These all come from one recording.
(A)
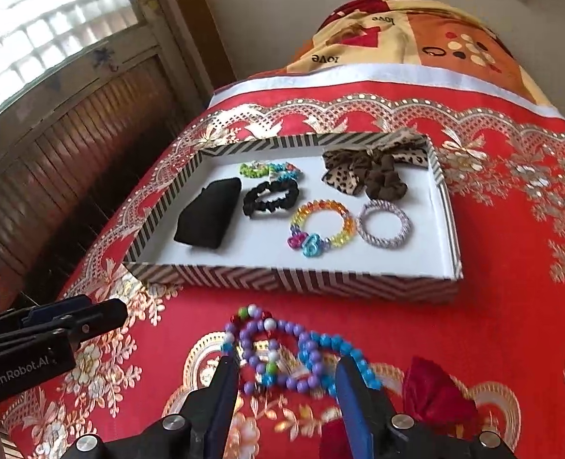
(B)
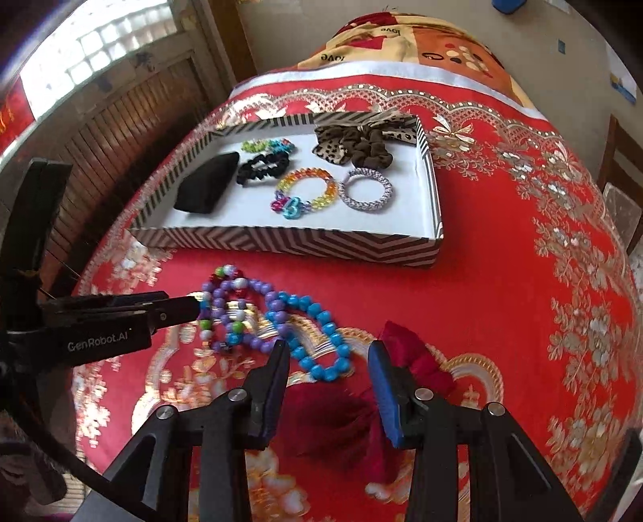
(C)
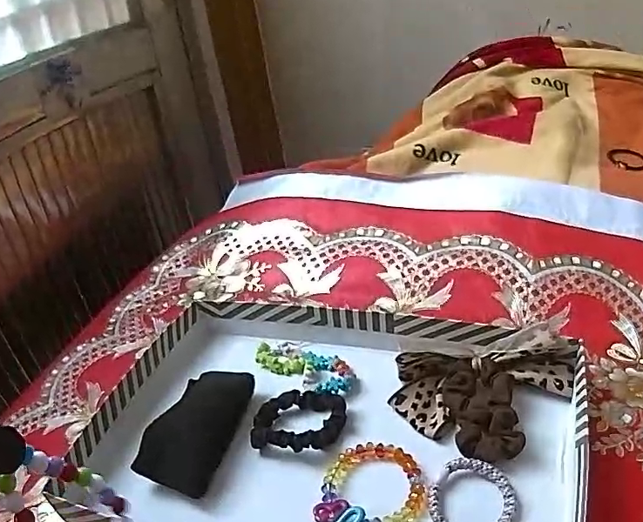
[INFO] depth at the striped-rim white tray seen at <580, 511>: 23.6 centimetres
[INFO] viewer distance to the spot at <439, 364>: 37.5 centimetres
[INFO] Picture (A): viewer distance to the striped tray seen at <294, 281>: 23.7 centimetres
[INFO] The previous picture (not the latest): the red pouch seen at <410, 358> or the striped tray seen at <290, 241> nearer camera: The red pouch
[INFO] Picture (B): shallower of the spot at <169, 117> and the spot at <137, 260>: The spot at <137, 260>
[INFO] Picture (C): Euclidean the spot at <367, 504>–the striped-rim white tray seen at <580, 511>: 12.7 centimetres
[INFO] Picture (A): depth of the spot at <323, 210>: 32.2 centimetres
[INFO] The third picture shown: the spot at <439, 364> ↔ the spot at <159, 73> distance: 63.5 centimetres
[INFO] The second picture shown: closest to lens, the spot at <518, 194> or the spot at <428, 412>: The spot at <428, 412>
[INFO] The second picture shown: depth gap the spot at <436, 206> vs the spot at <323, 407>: 4.2 centimetres
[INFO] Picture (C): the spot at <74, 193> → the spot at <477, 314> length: 52.2 centimetres
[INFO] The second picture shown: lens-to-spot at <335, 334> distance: 16.3 centimetres
